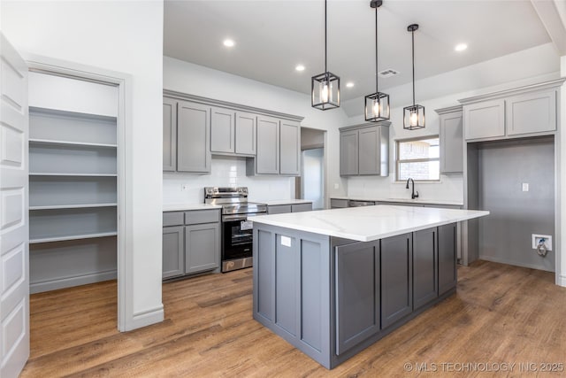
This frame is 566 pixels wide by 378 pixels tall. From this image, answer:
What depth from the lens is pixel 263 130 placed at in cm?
484

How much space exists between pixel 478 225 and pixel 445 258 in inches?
83.8

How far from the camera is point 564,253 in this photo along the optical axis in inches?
135

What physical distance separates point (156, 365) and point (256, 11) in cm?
327

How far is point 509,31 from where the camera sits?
3.40 metres

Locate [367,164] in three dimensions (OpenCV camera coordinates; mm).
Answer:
(1711, -502, 5910)

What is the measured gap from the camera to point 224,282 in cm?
363

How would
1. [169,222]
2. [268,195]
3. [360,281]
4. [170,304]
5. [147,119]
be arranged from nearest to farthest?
[360,281], [147,119], [170,304], [169,222], [268,195]

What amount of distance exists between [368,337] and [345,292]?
1.63 ft

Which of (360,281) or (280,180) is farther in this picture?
(280,180)

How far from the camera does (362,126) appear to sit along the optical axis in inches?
236

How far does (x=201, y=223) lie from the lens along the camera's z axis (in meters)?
3.83

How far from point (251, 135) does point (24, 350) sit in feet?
11.7

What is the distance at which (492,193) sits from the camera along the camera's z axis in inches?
178

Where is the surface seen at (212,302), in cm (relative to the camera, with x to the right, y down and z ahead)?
(-73, 118, 303)

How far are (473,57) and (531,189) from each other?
6.71 ft

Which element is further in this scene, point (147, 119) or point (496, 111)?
point (496, 111)

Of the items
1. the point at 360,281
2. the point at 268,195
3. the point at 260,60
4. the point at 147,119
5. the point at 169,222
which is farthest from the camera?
the point at 268,195

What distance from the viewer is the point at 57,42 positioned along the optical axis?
84.4 inches

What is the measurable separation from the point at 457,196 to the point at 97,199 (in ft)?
17.8

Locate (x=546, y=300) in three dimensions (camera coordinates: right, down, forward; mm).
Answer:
(2718, 1147, 3004)

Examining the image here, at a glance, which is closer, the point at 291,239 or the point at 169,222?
the point at 291,239

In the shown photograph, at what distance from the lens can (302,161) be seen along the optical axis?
7.66 m
